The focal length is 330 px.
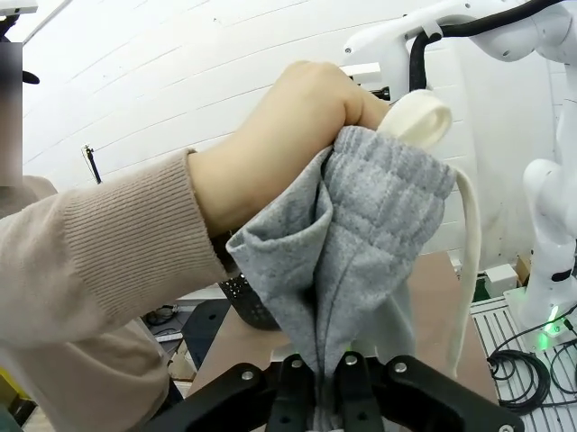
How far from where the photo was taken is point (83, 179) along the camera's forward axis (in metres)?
2.153

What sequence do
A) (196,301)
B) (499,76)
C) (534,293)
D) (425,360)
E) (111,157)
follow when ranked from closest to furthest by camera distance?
1. (425,360)
2. (534,293)
3. (499,76)
4. (111,157)
5. (196,301)

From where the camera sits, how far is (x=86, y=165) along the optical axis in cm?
208.6

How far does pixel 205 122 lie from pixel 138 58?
0.615 meters

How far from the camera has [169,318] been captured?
228.1 cm

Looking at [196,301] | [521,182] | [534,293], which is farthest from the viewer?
[196,301]

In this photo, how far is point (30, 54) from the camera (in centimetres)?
168.9

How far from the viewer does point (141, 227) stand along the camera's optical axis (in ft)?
0.474

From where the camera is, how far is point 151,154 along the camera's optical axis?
6.395ft

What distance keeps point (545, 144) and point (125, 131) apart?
257.7 cm

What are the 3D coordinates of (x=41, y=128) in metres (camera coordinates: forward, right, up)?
(1.999, -1.956, 0.730)

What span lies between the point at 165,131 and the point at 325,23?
1.132 metres

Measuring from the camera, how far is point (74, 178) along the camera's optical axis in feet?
7.105

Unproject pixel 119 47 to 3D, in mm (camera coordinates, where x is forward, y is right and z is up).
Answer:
(1653, -1047, 1082)

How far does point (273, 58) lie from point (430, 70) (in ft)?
2.713

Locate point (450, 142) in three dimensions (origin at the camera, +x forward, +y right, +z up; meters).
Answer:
(1.563, 0.875, 0.413)

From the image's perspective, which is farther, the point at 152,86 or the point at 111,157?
the point at 111,157

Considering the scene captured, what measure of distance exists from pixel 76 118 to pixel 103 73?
42.4 centimetres

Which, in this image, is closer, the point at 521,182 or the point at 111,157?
the point at 521,182

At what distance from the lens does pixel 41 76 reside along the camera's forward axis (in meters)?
1.782

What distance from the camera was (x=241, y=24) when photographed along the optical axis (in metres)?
1.537

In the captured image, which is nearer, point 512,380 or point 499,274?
point 512,380

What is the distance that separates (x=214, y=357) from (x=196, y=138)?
1.462 meters
